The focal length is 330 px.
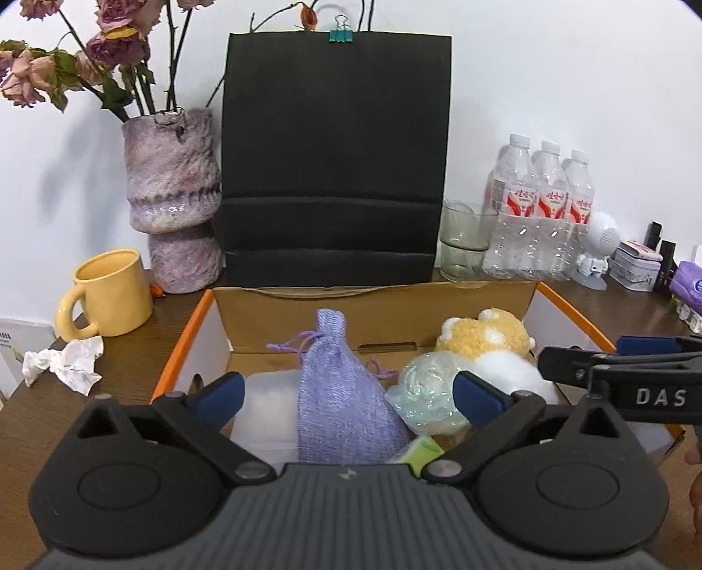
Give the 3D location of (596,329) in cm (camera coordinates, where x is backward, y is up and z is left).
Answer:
(-22.4, -3.1, -21.4)

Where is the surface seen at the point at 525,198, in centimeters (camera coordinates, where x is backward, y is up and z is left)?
(-41.6, 13.9, -25.7)

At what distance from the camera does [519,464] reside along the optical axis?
0.056 meters

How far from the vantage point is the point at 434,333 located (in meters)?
0.320

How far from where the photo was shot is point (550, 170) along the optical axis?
41.2cm

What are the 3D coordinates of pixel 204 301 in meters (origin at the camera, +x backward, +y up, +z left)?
(-0.250, -0.005, 0.118)

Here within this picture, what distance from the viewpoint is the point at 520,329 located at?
0.880 feet

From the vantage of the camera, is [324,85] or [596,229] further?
[596,229]

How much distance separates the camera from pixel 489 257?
1.531 ft

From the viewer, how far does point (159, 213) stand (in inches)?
13.25

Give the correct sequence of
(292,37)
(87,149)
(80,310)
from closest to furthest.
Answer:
(292,37) < (80,310) < (87,149)

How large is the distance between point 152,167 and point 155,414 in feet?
1.123

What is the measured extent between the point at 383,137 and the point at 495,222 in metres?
0.220

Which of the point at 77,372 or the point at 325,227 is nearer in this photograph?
the point at 77,372

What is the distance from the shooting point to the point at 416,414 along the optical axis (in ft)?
0.644

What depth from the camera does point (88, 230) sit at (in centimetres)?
46.2

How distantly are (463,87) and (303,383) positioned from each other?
0.452m

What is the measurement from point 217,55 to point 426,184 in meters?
0.351

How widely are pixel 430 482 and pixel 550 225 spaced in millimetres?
506

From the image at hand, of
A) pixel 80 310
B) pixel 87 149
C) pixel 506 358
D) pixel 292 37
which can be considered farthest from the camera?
pixel 87 149

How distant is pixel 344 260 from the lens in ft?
1.272

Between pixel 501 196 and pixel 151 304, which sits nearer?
pixel 151 304

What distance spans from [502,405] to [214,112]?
1.516 ft
